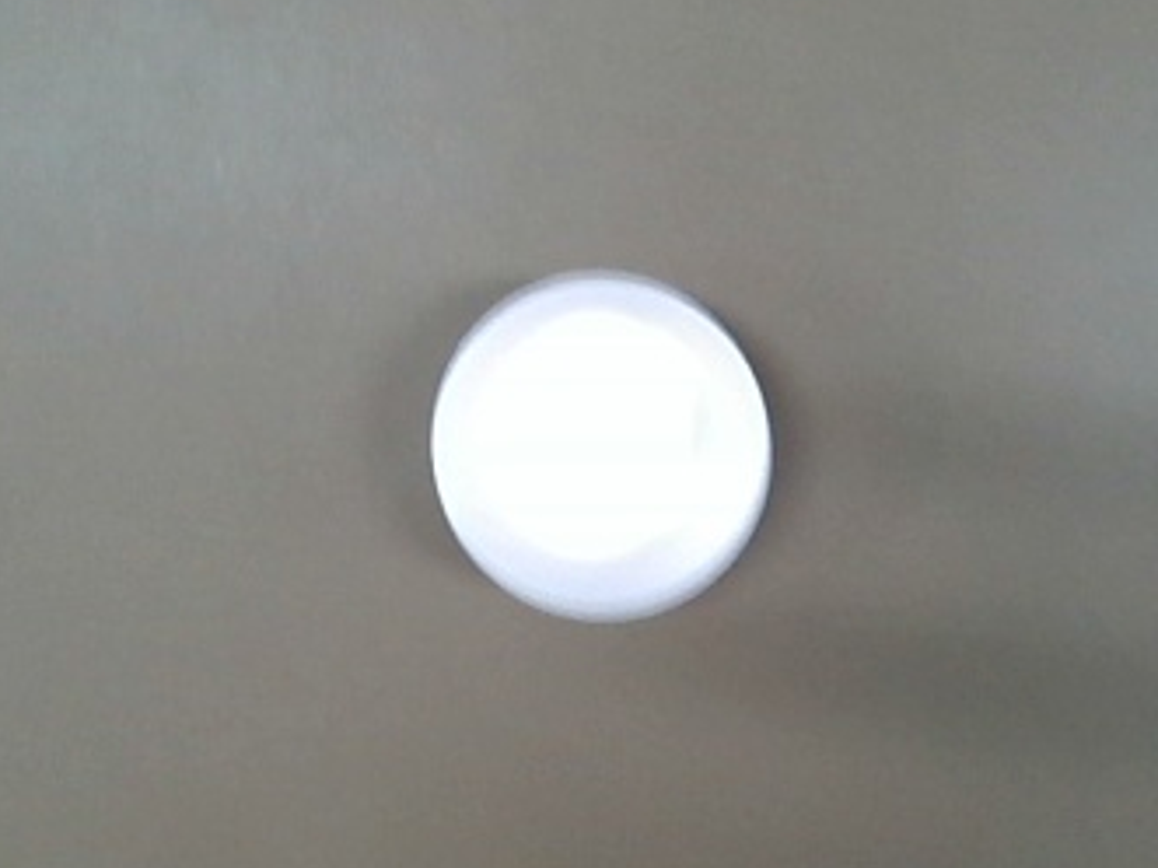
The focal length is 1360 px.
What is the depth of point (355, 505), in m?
0.531
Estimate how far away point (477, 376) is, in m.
0.495
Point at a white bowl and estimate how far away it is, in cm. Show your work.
Position in the image: (599, 449)
Edge pixels: (603, 274), (603, 621)
Apparent size = 621 − 274 = 347 px
Actual size ≈ 12.8 cm
Depth = focal length × actual size / apparent size = 1360 × 12.8 / 347 = 50.2 cm
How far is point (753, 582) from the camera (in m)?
0.535
